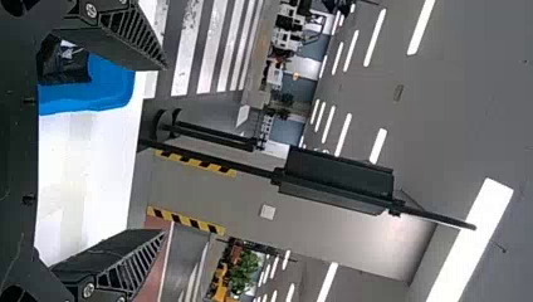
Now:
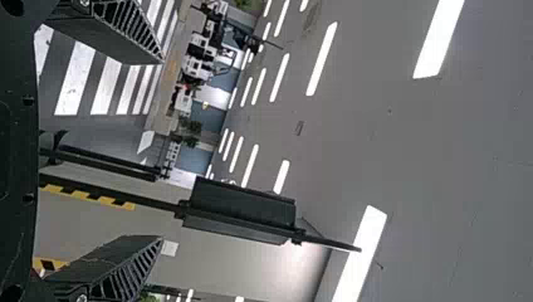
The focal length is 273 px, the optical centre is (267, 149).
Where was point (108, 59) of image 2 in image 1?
[208, 40]
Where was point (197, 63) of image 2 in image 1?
[286, 34]
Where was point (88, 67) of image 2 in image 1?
[193, 50]
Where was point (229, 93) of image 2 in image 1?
[319, 62]
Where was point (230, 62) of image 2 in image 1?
[319, 28]
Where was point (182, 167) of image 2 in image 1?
[276, 139]
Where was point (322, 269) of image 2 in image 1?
[424, 245]
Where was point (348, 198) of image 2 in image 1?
[460, 169]
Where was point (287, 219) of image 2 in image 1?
[384, 189]
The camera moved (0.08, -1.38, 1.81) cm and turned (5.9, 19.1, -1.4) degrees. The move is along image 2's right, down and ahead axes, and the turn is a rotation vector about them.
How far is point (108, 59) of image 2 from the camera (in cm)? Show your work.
In image 1: (208, 40)
Lens distortion: small
Without the rotation = (208, 40) rotated by (-5.9, -19.1, 1.4) degrees = (108, 56)
Shift in y = 56 - 59 = -3 px, too small to triangulate
Depth by eye ≈ 270.7 cm
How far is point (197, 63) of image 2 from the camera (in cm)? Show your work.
In image 1: (286, 34)
Lens distortion: small
Without the rotation = (286, 34) rotated by (-5.9, -19.1, 1.4) degrees = (197, 62)
Shift in y = 62 - 63 = -1 px, too small to triangulate
Depth by eye ≈ 690.1 cm
